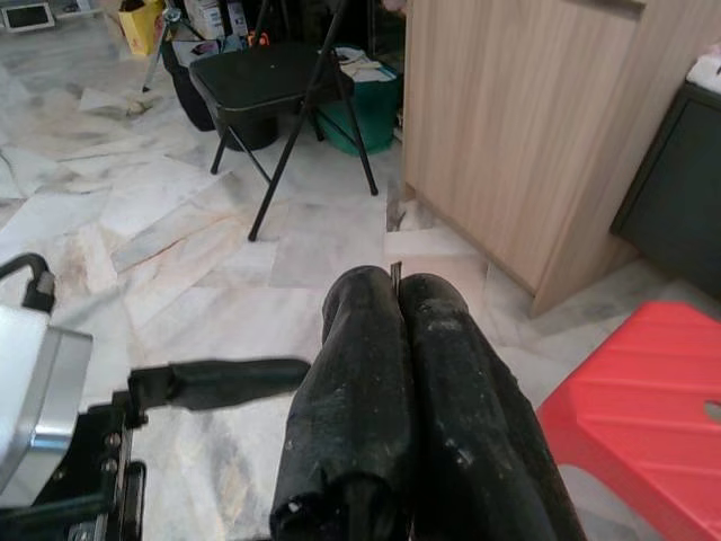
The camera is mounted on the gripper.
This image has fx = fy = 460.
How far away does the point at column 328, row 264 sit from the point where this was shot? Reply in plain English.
It's roughly 4.3 ft from the lens.
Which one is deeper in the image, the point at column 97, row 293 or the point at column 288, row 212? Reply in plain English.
The point at column 288, row 212 is further.
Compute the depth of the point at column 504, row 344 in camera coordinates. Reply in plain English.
Maybe 3.6 ft.
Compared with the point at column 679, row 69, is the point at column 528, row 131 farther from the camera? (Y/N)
Y
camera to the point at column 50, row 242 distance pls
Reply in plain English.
4.7 ft from the camera.
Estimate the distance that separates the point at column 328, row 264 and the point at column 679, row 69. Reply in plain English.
2.9 ft or so.
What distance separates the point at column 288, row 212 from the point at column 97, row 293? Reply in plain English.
Looks like 2.0 ft.
